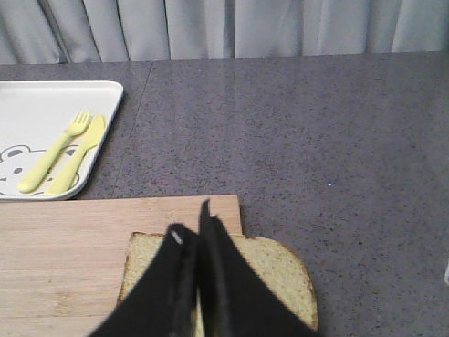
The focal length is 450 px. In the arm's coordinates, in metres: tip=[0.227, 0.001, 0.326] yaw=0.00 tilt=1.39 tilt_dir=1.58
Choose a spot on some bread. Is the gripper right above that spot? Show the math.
Bread: at (276, 265)
Where the gripper would land: below the image
Offset right in the image ≈ 0.047 m
Offset up in the image ≈ 0.160 m
Image right, in the arm's axes = (cos(yaw), sin(yaw)) = (cos(0.00), sin(0.00)) = (1.000, 0.000)
Image up, in the arm's axes = (-sin(yaw), cos(yaw)) = (0.000, 1.000)
Move = offset right × image right + offset up × image up = 0.047 × (1.000, 0.000) + 0.160 × (0.000, 1.000) = (0.047, 0.160) m
New position = tip + move = (0.227, 0.001) + (0.047, 0.160) = (0.274, 0.161) m
Distance to move = √(0.047² + 0.160²) = 0.167 m
Lined up (within 0.02 m)? 0.167 ≥ 0.02, so no
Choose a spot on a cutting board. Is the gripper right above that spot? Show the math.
Cutting board: at (29, 279)
Where the gripper would land: below the image
Offset right in the image ≈ -0.151 m
Offset up in the image ≈ 0.171 m
Image right, in the arm's axes = (cos(yaw), sin(yaw)) = (cos(0.00), sin(0.00)) = (1.000, 0.000)
Image up, in the arm's axes = (-sin(yaw), cos(yaw)) = (0.000, 1.000)
Move = offset right × image right + offset up × image up = -0.151 × (1.000, 0.000) + 0.171 × (0.000, 1.000) = (-0.151, 0.171) m
New position = tip + move = (0.227, 0.001) + (-0.151, 0.171) = (0.076, 0.172) m
Distance to move = √((-0.151)² + 0.171²) = 0.228 m
Lined up (within 0.02 m)? 0.228 ≥ 0.02, so no
